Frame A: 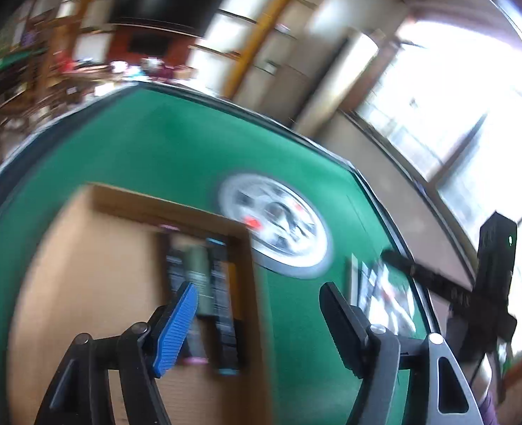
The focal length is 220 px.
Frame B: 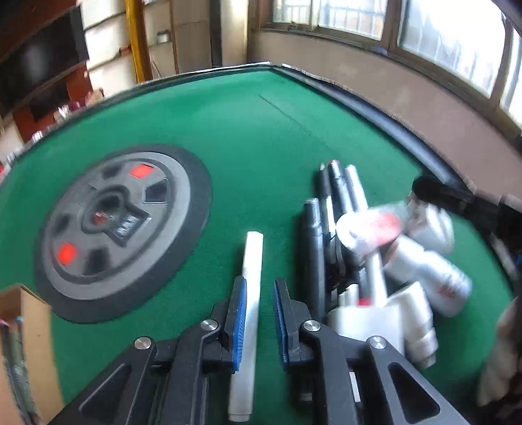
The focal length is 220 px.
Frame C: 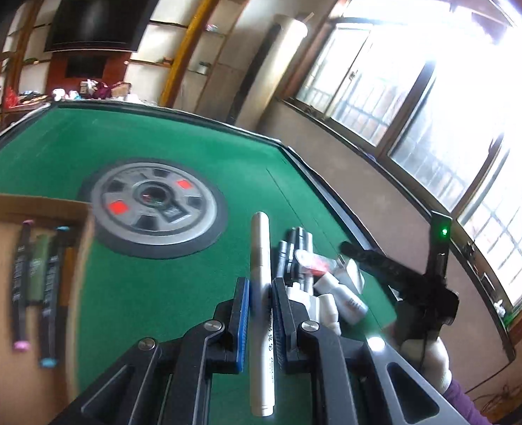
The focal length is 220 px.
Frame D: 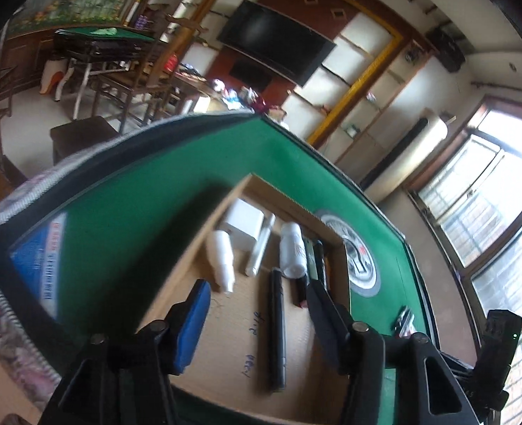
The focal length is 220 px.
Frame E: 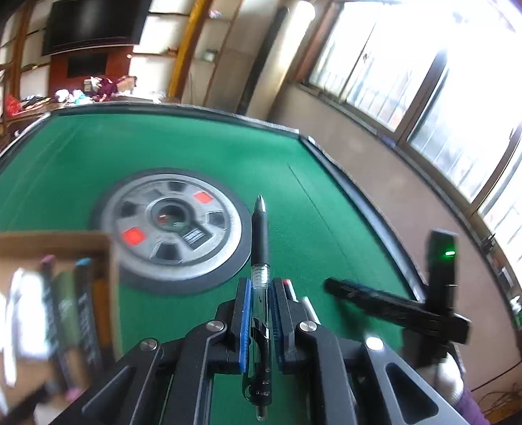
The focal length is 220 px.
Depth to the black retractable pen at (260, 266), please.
Around 0.119 m.
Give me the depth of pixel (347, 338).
Around 0.225 m.
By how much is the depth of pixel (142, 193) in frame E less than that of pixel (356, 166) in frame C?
0.983 m.
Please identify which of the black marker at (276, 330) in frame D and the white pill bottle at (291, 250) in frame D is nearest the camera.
The black marker.
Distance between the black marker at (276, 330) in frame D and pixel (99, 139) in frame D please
Around 0.809 m.
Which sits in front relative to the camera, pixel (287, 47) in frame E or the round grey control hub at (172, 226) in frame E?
The round grey control hub at (172, 226) in frame E.
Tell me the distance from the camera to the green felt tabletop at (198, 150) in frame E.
Around 0.430 m.
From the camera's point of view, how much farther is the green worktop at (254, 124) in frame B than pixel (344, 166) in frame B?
Around 0.055 m.
